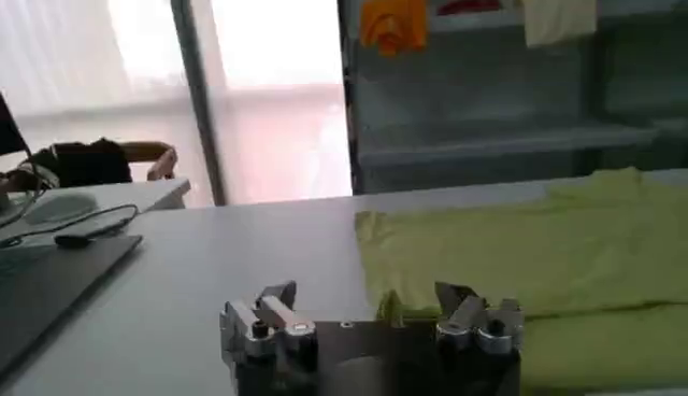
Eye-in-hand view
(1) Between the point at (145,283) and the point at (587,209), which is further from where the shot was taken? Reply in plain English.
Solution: The point at (587,209) is deeper.
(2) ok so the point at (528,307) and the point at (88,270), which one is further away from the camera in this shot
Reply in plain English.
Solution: I'd go with the point at (88,270).
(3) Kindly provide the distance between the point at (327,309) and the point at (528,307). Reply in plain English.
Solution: Estimated: 16.3 centimeters.
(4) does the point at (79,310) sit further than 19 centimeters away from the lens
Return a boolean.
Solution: True
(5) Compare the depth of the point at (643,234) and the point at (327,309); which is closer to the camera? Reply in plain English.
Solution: The point at (327,309), by the look of it.
